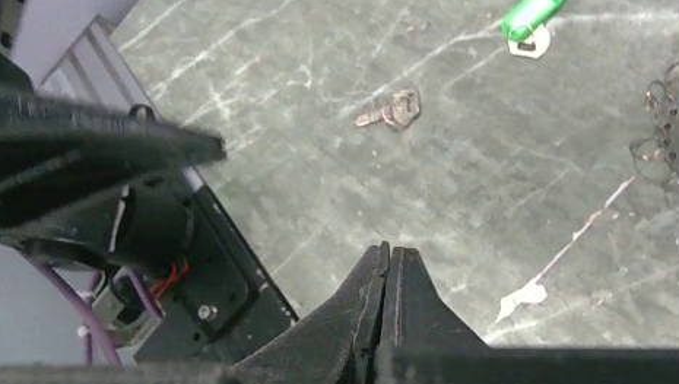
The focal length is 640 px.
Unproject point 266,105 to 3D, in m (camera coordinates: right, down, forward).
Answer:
(-0.058, -0.071, 0.528)

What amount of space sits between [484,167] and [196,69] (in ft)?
1.003

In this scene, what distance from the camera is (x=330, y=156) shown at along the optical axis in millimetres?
474

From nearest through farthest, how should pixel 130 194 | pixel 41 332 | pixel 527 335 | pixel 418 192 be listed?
pixel 527 335 → pixel 418 192 → pixel 130 194 → pixel 41 332

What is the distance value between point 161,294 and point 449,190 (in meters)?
0.245

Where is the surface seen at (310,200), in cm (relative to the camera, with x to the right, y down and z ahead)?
(-2.0, 0.6, 47.3)

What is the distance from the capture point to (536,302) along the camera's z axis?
358 millimetres

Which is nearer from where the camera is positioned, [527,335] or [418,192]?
[527,335]

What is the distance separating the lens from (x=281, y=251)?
47.4cm

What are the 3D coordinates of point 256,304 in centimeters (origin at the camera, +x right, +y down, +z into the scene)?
(-5.8, 8.1, 47.0)

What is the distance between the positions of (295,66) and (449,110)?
5.97 inches

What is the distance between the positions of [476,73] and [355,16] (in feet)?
0.412

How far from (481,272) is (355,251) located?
9.3 centimetres

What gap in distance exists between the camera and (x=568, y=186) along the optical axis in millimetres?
367

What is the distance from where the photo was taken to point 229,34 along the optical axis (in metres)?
0.579

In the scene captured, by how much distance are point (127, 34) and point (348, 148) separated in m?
0.321

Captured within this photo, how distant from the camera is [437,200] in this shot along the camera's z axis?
16.28 inches

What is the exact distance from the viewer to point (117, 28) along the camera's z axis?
678 mm

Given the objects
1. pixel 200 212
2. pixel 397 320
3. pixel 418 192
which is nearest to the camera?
pixel 397 320

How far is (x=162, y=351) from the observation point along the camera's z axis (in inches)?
19.71

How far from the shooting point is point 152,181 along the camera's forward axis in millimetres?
539

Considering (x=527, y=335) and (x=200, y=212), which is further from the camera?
(x=200, y=212)
